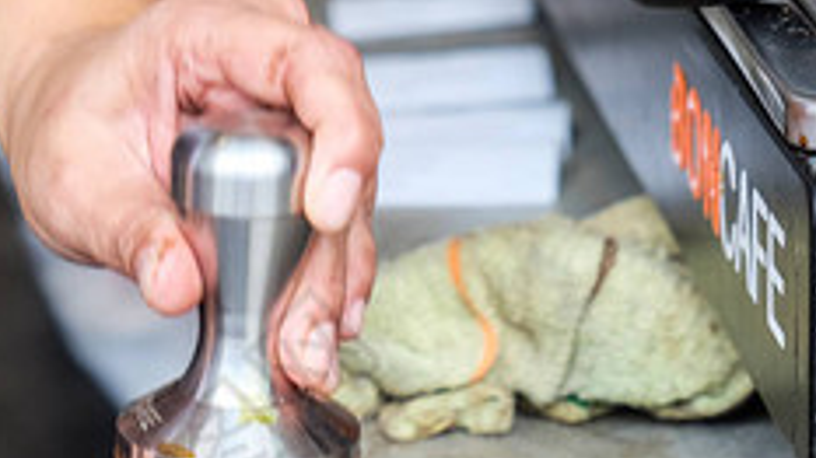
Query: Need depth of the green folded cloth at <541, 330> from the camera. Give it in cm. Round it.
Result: 94
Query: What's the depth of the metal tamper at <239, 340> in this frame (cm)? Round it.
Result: 76
